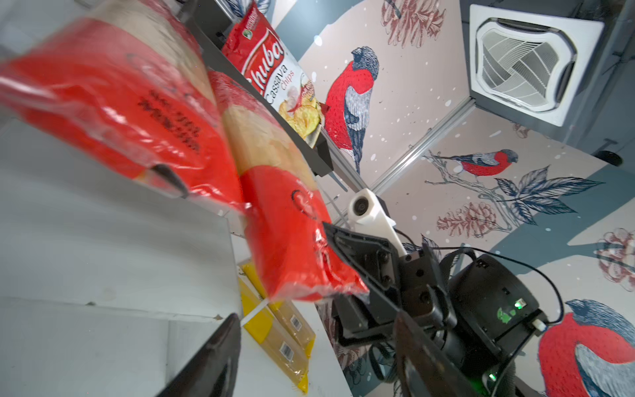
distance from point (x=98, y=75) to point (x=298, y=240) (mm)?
106mm

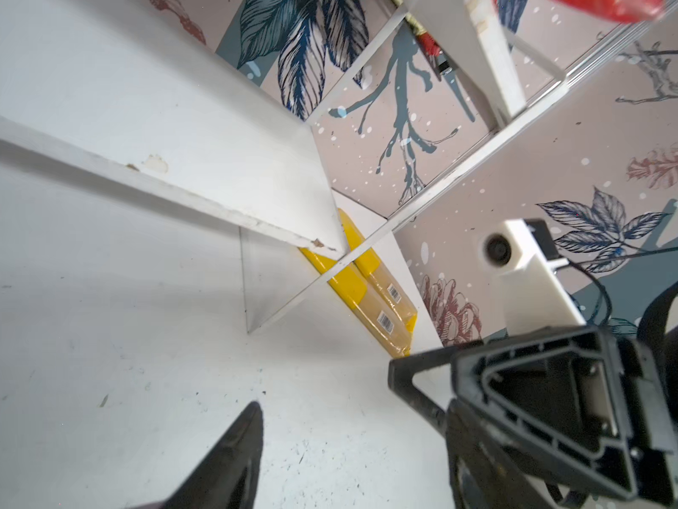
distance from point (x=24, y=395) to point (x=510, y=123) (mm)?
365mm

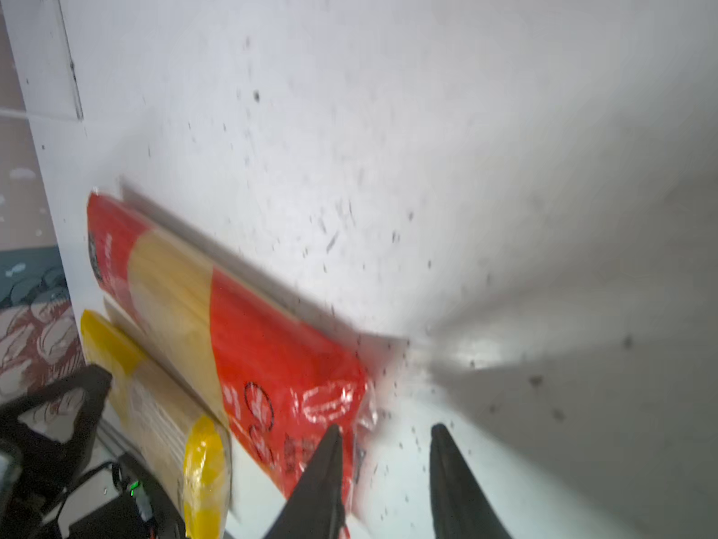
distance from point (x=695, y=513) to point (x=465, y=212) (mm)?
88mm

